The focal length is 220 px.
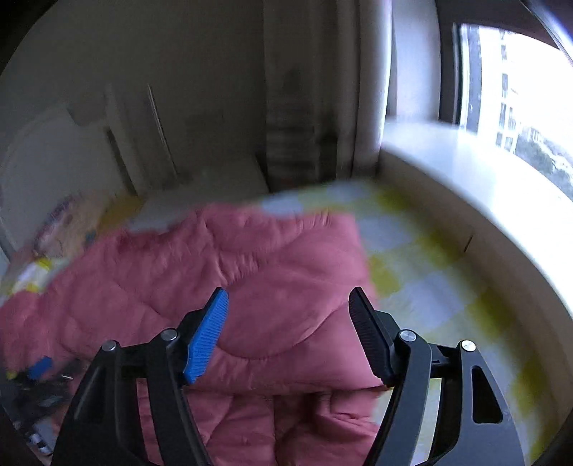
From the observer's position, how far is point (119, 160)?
0.82m

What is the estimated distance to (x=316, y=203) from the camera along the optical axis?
1.157ft

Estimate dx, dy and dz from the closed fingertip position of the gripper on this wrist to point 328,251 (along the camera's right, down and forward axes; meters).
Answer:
(0.032, -0.025, 0.056)

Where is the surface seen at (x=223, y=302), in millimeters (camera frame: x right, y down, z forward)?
(-32, 32, 101)

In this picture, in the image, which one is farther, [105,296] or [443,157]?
[443,157]

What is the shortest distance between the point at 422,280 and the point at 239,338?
0.20 metres

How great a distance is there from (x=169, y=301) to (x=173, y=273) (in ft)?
0.12

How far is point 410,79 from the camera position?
1.540ft

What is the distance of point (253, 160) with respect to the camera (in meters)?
0.99

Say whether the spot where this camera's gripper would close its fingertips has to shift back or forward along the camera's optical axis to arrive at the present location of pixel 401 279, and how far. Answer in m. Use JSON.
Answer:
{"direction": "forward", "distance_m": 0.096}

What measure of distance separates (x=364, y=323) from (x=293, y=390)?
6.6 cm

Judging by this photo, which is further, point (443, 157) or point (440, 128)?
point (440, 128)

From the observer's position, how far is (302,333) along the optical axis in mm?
134

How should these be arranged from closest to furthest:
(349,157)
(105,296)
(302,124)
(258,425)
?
1. (258,425)
2. (105,296)
3. (349,157)
4. (302,124)

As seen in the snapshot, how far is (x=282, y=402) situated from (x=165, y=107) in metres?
1.10

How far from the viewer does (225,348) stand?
0.14 m

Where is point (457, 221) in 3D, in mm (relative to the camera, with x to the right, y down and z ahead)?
(236, -22, 247)

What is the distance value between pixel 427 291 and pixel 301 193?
0.837 ft

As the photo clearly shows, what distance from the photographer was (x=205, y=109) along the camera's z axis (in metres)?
0.83

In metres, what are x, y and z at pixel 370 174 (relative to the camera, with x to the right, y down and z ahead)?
(0.161, -0.124, 0.408)

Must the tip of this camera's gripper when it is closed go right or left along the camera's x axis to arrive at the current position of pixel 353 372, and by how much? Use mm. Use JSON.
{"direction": "right", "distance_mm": 37}

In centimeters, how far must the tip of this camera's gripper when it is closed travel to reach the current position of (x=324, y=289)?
3.5

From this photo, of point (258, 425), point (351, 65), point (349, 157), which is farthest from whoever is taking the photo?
point (349, 157)

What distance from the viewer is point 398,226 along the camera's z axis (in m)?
0.29

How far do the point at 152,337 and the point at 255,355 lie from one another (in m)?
0.10

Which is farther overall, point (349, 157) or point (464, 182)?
point (349, 157)

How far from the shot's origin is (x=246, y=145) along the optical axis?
100.1cm
